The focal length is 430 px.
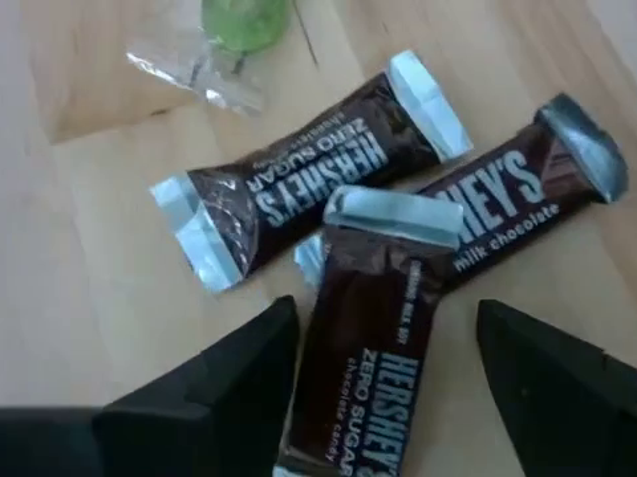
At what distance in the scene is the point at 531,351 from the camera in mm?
76

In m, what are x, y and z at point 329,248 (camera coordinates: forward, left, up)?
(0.101, -0.003, -0.002)

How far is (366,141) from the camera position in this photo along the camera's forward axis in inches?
4.30

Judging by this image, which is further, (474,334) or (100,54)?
(100,54)

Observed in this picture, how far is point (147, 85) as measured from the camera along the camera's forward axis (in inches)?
4.99

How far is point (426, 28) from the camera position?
0.416ft

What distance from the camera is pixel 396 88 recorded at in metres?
0.11

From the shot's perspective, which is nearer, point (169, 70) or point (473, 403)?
point (473, 403)

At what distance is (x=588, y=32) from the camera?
0.407 feet

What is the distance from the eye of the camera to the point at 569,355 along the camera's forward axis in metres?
0.07

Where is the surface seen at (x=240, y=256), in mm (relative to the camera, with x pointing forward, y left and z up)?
(109, 19, -4)

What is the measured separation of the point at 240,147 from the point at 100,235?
0.04 meters

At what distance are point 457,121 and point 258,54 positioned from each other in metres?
0.06

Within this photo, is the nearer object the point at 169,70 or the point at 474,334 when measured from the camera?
the point at 474,334

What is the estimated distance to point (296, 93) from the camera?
0.407 ft

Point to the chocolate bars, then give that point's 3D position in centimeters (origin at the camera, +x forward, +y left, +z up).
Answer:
[319, 179], at (10.7, 0.0, 1.5)

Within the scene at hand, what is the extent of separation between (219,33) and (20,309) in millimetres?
92
